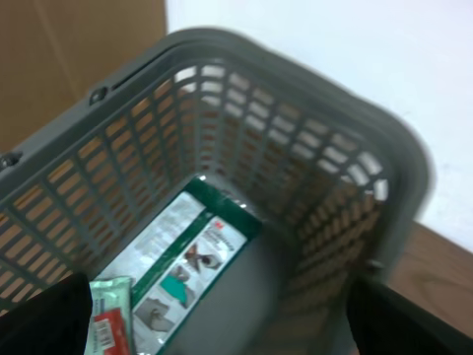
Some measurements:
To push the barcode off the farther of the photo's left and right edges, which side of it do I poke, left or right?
Left
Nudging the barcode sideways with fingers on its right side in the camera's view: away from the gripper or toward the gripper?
Away from the gripper
